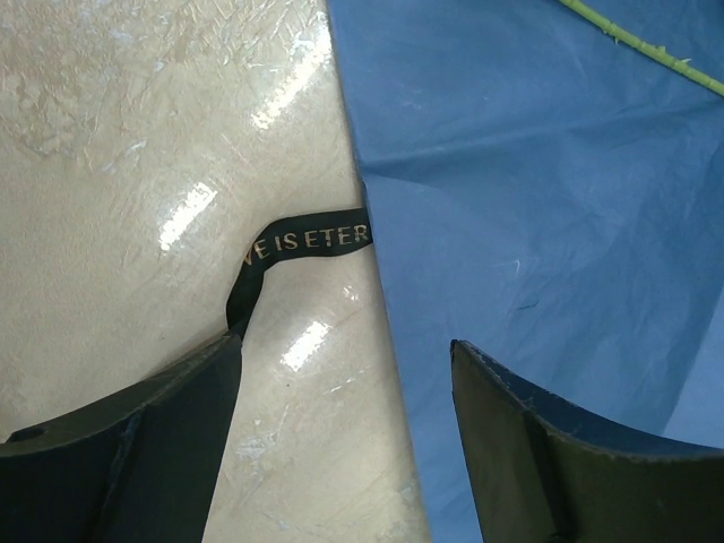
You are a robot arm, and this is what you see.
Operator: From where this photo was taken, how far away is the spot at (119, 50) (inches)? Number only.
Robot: 7.8
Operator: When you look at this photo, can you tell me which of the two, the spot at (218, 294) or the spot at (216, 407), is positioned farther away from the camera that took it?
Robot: spot at (218, 294)
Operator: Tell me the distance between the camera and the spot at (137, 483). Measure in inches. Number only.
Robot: 3.2
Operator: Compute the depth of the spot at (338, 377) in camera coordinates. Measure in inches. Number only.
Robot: 10.1
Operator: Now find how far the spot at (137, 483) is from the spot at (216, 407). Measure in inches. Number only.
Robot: 1.6
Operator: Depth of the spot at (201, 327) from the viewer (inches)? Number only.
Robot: 9.2
